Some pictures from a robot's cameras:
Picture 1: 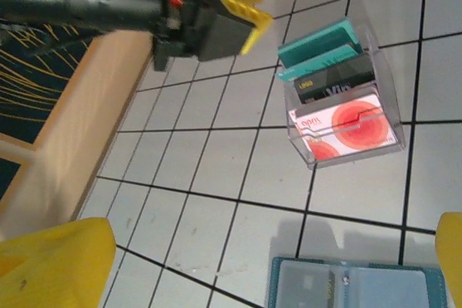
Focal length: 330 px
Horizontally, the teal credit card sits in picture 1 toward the right.
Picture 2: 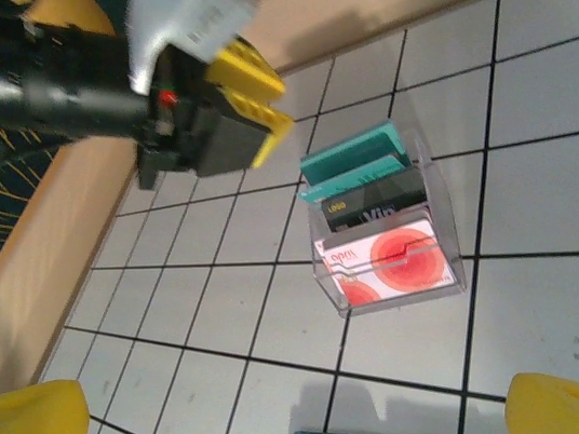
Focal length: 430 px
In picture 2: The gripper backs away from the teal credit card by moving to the left.
